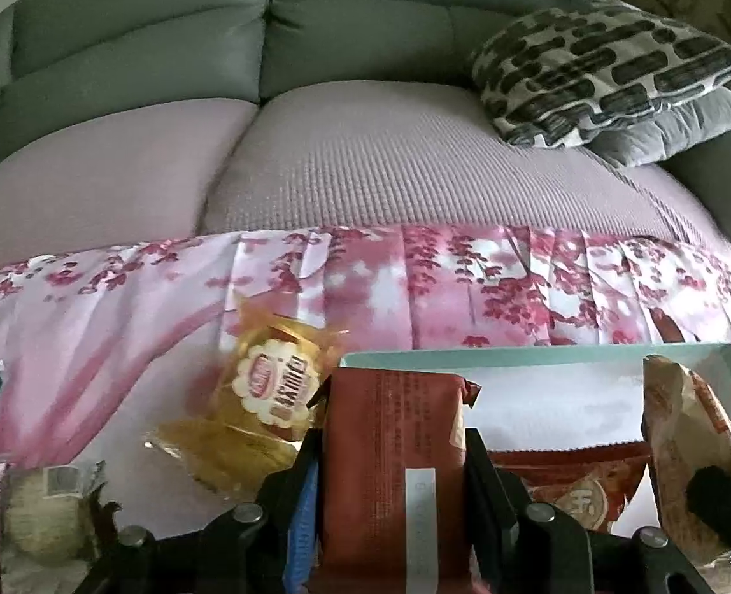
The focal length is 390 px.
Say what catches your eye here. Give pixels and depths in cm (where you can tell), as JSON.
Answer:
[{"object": "pale round cake", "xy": [50, 514]}, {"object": "dark red snack packet", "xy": [391, 475], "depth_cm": 9.2}, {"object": "golden packet", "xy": [270, 399], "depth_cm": 15.3}, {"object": "grey sofa", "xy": [276, 42], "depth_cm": 70.6}, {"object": "pink floral cloth", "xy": [136, 310], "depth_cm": 23.3}]

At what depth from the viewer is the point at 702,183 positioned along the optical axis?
0.456 meters

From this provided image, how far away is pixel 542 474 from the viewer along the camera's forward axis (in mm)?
129

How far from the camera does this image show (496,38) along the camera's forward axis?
20.97 inches

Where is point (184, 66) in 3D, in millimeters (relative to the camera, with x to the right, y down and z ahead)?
(-394, -508, 676)

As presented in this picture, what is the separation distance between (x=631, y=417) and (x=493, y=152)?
342 mm

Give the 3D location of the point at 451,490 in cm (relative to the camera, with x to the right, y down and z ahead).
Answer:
(2.2, 4.9, 9.0)

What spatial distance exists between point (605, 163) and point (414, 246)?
35.9cm

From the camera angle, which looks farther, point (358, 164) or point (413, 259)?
point (358, 164)

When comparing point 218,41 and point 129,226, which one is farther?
point 218,41

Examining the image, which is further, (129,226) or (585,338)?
(129,226)

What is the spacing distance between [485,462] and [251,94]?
2.863ft

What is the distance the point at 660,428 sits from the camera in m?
0.114

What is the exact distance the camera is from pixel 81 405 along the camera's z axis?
181 millimetres

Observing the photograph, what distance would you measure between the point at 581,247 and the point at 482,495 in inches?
11.87

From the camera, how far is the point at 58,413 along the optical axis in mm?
175

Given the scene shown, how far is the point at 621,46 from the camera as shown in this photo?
1.182 feet

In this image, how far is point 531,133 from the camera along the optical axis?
0.437m
